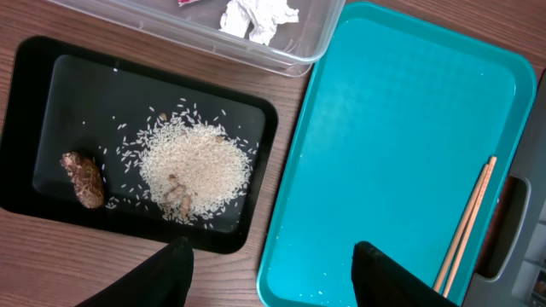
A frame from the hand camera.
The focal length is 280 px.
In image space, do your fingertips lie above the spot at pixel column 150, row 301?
yes
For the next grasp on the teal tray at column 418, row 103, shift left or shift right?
right
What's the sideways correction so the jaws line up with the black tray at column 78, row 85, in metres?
left 0.223 metres
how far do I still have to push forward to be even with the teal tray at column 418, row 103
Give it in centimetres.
approx. 29.1 centimetres
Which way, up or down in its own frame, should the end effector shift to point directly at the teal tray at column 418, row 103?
down
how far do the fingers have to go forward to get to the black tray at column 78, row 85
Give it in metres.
approx. 0.245 metres
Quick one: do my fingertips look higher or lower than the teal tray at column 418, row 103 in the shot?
lower
